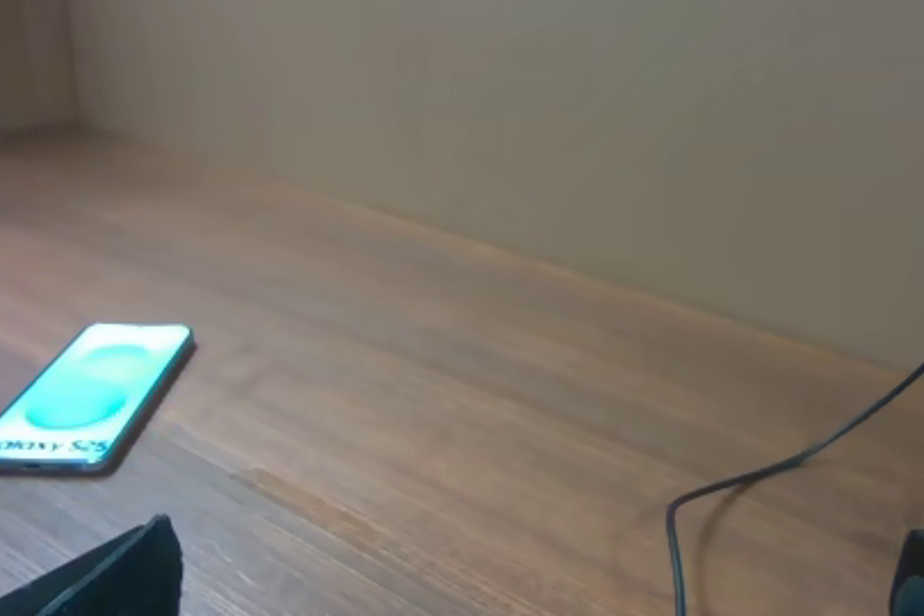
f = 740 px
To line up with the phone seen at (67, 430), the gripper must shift left.
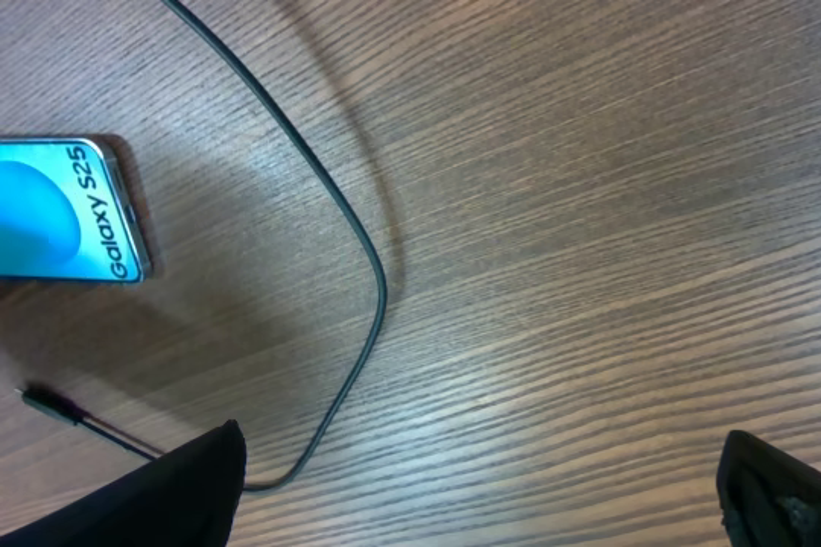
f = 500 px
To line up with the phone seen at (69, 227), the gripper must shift left.
